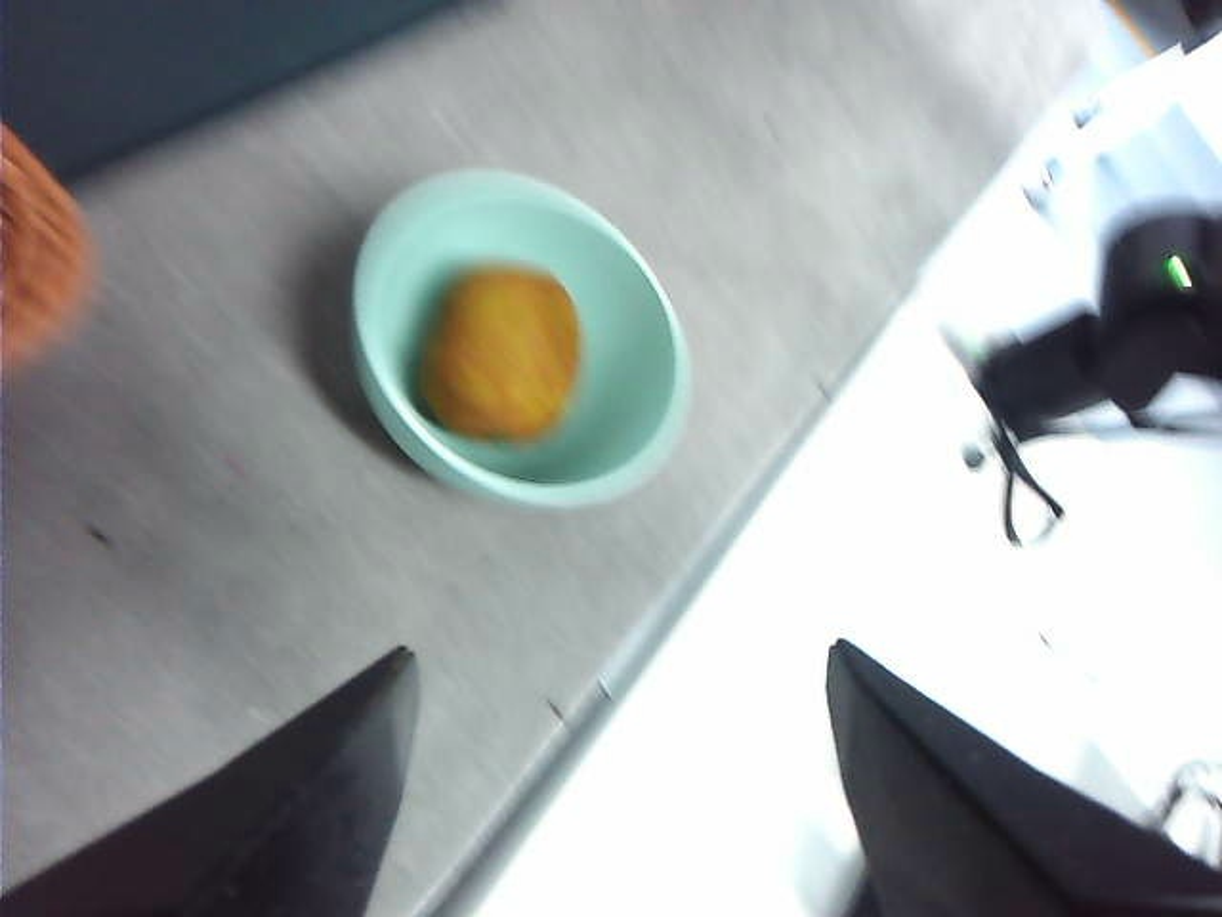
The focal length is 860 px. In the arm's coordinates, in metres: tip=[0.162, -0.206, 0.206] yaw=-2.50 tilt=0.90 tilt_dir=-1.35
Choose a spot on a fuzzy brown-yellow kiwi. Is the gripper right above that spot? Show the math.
Fuzzy brown-yellow kiwi: pixel (503, 354)
Spot straight below the gripper: (358, 782)
Offset right in the image ≈ 0.023 m
Offset up in the image ≈ 0.138 m
Image right, in the arm's axes = (cos(yaw), sin(yaw)) = (cos(-2.50), sin(-2.50)) = (-0.801, -0.598)
Image up, in the arm's axes = (-sin(yaw), cos(yaw)) = (0.598, -0.801)
Move = offset right × image right + offset up × image up = 0.023 × (-0.801, -0.598) + 0.138 × (0.598, -0.801) = (0.064, -0.124) m
Target = tip + move = (0.162, -0.206) + (0.064, -0.124) = (0.226, -0.330) m
Distance to move = √(0.064² + (-0.124)²) = 0.140 m
Lined up (within 0.02 m)? 0.140 ≥ 0.02, so no
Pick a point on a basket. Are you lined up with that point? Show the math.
Basket: pixel (44, 237)
Spot straight below the gripper: (358, 782)
Offset right in the image ≈ -0.107 m
Offset up in the image ≈ 0.119 m
Image right, in the arm's axes = (cos(yaw), sin(yaw)) = (cos(-2.50), sin(-2.50)) = (-0.801, -0.598)
Image up, in the arm's axes = (-sin(yaw), cos(yaw)) = (0.598, -0.801)
Move = offset right × image right + offset up × image up = -0.107 × (-0.801, -0.598) + 0.119 × (0.598, -0.801) = (0.157, -0.031) m
Target = tip + move = (0.162, -0.206) + (0.157, -0.031) = (0.319, -0.237) m
Distance to move = √(0.157² + (-0.031)²) = 0.160 m
Lined up (within 0.02 m)? 0.160 ≥ 0.02, so no
